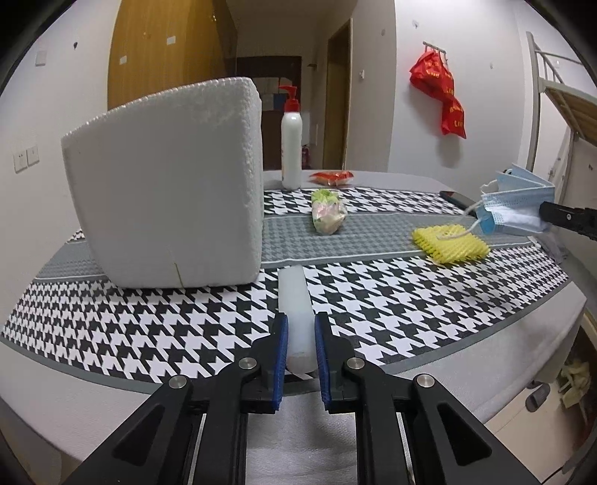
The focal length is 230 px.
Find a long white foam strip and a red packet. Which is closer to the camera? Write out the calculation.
Long white foam strip: pixel (295, 295), depth ≈ 15.9 cm
Red packet: pixel (332, 177), depth ≈ 43.2 cm
Depths: 15.9 < 43.2
Answer: long white foam strip
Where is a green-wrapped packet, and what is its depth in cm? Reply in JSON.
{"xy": [328, 213], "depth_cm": 26.5}
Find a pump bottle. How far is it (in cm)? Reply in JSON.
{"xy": [291, 149], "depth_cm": 37.3}
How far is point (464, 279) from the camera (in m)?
0.206
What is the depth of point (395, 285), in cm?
19.9
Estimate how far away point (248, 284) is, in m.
0.198
